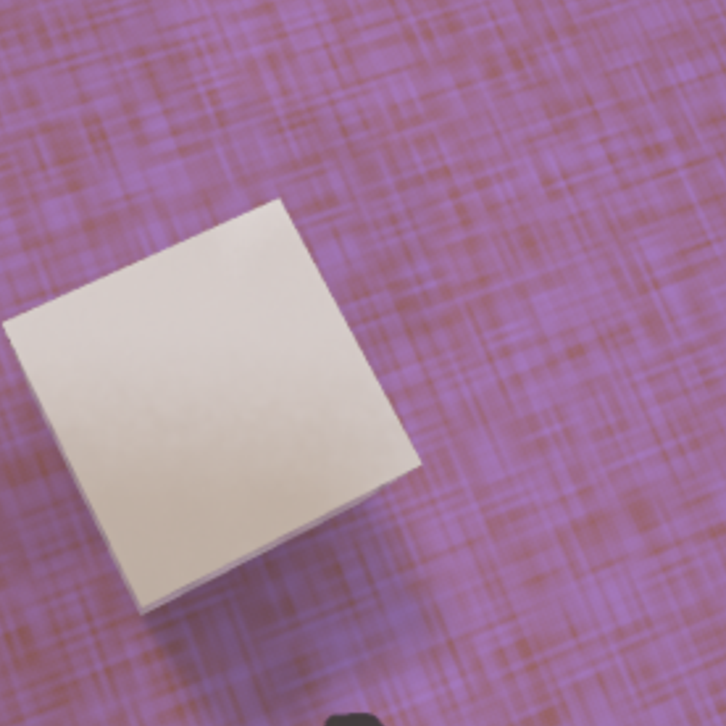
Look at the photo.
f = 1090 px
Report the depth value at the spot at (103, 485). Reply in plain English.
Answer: It's 11.8 cm away.
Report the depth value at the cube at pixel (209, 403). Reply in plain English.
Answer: It's 12.2 cm away.
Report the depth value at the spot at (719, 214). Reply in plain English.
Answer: It's 18.3 cm away.
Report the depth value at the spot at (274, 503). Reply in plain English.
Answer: It's 12.1 cm away.
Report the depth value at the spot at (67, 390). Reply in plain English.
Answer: It's 11.9 cm away.
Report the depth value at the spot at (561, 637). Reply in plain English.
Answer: It's 16.1 cm away.
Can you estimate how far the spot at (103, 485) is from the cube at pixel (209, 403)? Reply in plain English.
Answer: It's about 1.5 cm.
